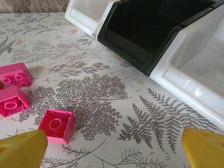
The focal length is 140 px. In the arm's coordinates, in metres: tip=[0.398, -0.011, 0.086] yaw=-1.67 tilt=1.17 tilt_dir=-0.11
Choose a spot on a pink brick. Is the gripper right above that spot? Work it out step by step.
Pink brick: pixel (57, 126)
Going straight down, the gripper lands at: (114, 161)
Offset right in the picture ~ -0.064 m
Offset up in the picture ~ 0.033 m
Picture right, in the arm's axes = (cos(yaw), sin(yaw)) = (cos(-1.67), sin(-1.67)) = (-0.099, -0.995)
Picture up, in the arm's axes = (-sin(yaw), cos(yaw)) = (0.995, -0.099)
Move = offset right * picture right + offset up * picture up = -0.064 * (-0.099, -0.995) + 0.033 * (0.995, -0.099) = (0.039, 0.060) m
Target = tip + move = (0.398, -0.011) + (0.039, 0.060) = (0.437, 0.049) m
Distance to move = sqrt(0.039**2 + 0.060**2) = 0.072 m
Lined up (within 0.02 m)? 0.072 >= 0.02, so no
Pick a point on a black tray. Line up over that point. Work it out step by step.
Black tray: pixel (129, 42)
Going straight down, the gripper lands at: (114, 161)
Offset right in the picture ~ 0.027 m
Offset up in the picture ~ 0.149 m
Picture right, in the arm's axes = (cos(yaw), sin(yaw)) = (cos(-1.67), sin(-1.67)) = (-0.099, -0.995)
Picture up, in the arm's axes = (-sin(yaw), cos(yaw)) = (0.995, -0.099)
Move = offset right * picture right + offset up * picture up = 0.027 * (-0.099, -0.995) + 0.149 * (0.995, -0.099) = (0.146, -0.042) m
Target = tip + move = (0.398, -0.011) + (0.146, -0.042) = (0.544, -0.053) m
Distance to move = sqrt(0.146**2 + (-0.042)**2) = 0.152 m
Lined up already (within 0.02 m)? 0.152 >= 0.02, so no
